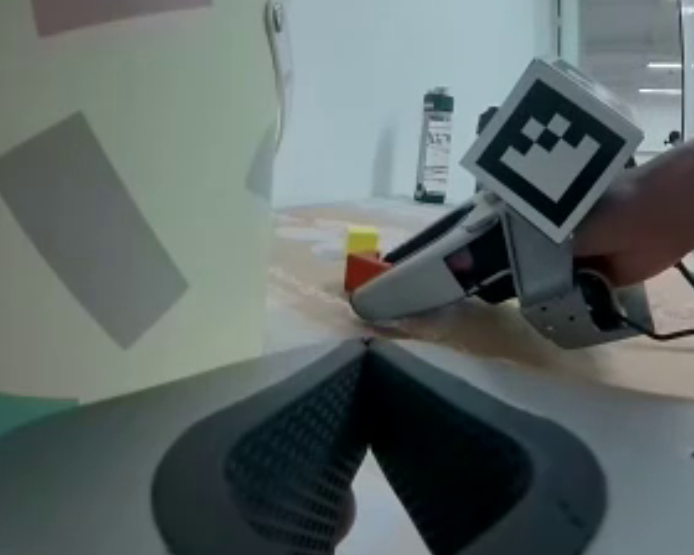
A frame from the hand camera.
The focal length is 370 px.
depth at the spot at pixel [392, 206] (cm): 72.1
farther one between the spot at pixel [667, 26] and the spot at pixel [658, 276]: spot at pixel [667, 26]
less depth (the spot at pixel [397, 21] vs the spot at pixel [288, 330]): spot at pixel [288, 330]
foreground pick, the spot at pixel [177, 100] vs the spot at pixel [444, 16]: spot at pixel [177, 100]
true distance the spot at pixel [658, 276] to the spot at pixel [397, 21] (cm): 75.2
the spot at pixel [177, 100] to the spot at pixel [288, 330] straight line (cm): 17.8
